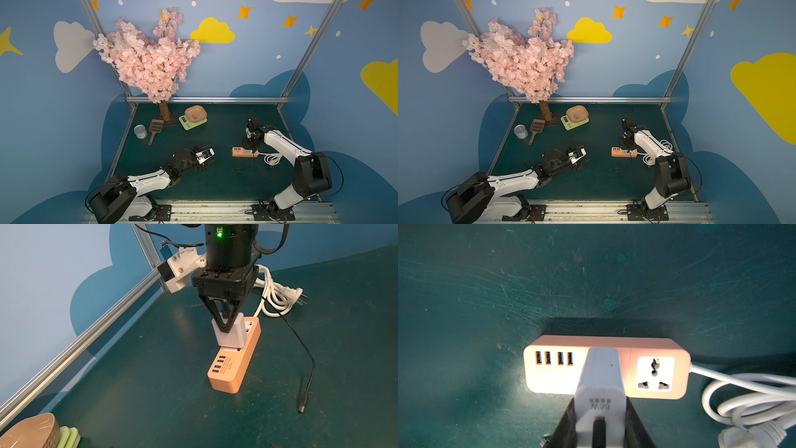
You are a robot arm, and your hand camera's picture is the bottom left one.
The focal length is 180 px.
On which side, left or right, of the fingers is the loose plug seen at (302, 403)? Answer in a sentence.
The loose plug seen at (302, 403) is positioned to the gripper's right.
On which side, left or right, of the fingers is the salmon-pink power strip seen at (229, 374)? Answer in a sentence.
The salmon-pink power strip seen at (229, 374) is positioned to the gripper's right.
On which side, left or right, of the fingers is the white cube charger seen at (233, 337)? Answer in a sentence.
The white cube charger seen at (233, 337) is positioned to the gripper's right.
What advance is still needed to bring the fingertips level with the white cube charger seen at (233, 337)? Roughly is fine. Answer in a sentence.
The forward distance from the fingertips along the tool axis to the white cube charger seen at (233, 337) is 22 cm.
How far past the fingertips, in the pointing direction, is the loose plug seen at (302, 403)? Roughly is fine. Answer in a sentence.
The forward offset of the loose plug seen at (302, 403) from the gripper's fingertips along the approach axis is 12 cm.
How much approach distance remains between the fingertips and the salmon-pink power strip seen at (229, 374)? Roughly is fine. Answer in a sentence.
The remaining forward travel before the fingers are even with the salmon-pink power strip seen at (229, 374) is 17 cm.
